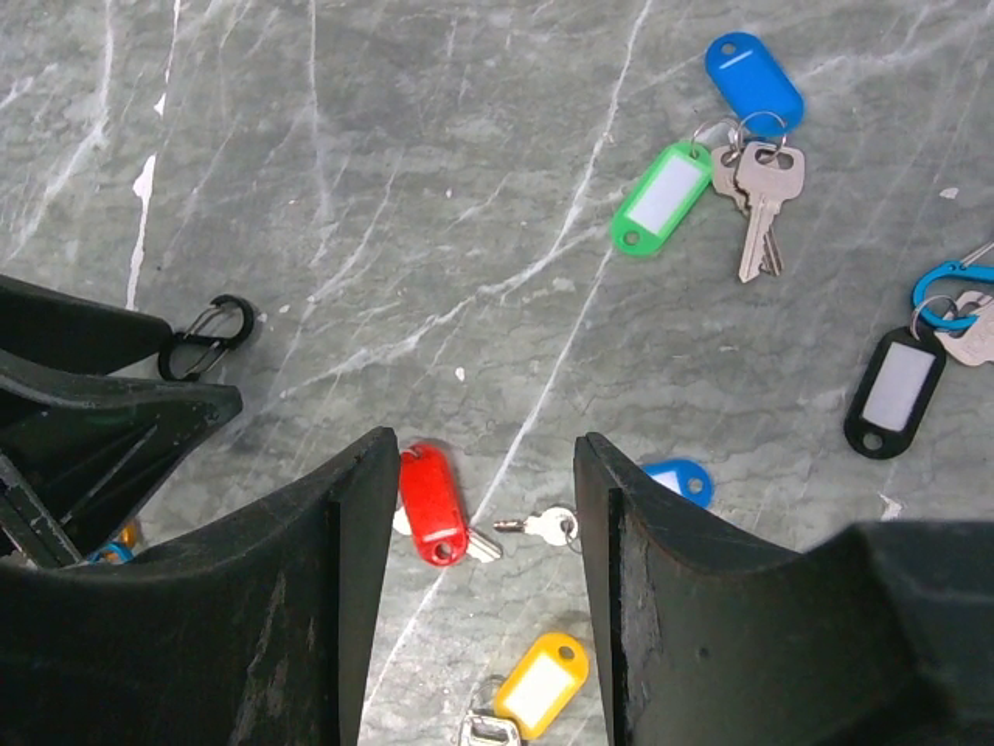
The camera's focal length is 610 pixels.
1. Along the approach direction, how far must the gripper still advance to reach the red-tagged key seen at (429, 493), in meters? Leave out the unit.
0.03
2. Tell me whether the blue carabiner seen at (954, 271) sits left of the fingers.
no
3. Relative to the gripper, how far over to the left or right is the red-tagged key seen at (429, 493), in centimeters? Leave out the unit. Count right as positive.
-3
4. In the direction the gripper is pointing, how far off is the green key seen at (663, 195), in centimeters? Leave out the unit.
12
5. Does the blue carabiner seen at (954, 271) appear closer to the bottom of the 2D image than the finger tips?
no
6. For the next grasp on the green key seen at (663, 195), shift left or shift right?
right
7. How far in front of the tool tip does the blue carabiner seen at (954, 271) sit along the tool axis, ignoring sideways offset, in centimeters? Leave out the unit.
8
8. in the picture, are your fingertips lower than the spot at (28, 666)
no
